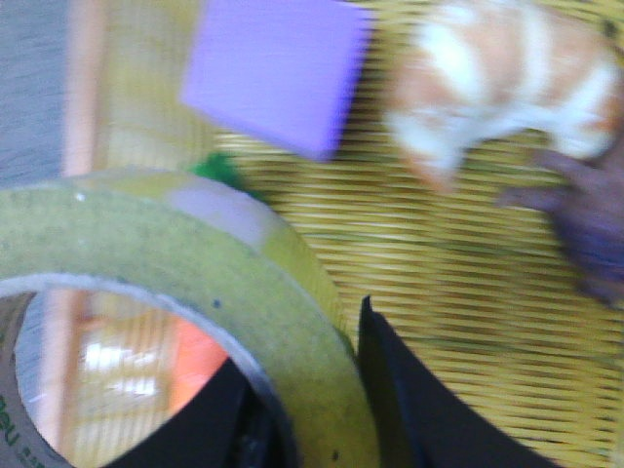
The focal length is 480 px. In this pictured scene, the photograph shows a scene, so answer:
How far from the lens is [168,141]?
0.897 feet

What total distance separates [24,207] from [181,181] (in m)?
0.028

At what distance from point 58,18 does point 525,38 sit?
0.258 m

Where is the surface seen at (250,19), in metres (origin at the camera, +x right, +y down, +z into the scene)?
(-0.024, -0.083, 0.198)

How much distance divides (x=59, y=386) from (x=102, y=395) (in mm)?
25

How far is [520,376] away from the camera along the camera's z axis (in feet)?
0.809

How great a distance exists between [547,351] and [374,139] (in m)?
0.141

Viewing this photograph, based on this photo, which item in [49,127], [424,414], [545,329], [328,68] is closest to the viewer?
[424,414]

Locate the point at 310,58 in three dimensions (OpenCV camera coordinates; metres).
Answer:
(0.001, -0.068, 0.198)

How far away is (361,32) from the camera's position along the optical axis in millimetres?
199

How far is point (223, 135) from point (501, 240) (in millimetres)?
160

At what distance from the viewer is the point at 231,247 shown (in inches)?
3.12

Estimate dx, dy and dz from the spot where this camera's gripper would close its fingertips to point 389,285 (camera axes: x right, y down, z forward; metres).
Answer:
(0.040, 0.001, 0.139)

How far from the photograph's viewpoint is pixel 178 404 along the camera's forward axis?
0.229m

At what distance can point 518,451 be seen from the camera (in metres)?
0.063

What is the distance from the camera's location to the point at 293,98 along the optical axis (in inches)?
7.82

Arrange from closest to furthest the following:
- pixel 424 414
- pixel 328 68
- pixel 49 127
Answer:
pixel 424 414, pixel 328 68, pixel 49 127

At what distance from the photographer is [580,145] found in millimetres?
223

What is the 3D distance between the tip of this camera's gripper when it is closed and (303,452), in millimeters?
32

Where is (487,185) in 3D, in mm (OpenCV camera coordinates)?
(95, -20, 257)

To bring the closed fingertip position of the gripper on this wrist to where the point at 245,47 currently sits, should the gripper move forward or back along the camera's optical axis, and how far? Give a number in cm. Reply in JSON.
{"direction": "forward", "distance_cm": 8.2}

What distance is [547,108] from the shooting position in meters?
0.215

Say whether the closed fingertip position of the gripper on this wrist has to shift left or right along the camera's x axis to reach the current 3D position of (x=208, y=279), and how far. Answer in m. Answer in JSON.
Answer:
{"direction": "left", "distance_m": 0.019}

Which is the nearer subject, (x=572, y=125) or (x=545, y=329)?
(x=572, y=125)

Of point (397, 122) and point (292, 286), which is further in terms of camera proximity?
point (397, 122)

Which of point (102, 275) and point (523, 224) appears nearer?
point (102, 275)
